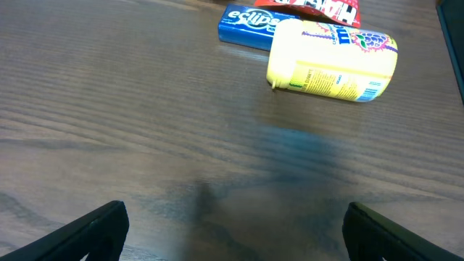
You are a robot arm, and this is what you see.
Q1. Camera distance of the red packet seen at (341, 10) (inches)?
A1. 9.7

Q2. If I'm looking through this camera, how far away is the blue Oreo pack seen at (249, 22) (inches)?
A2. 9.1

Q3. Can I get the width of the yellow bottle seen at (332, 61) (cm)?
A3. 5.4

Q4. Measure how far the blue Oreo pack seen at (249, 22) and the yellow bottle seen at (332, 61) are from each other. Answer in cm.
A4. 9.8

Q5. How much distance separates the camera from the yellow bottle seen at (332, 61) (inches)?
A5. 6.8

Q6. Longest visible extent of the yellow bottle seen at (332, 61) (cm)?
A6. 9.2

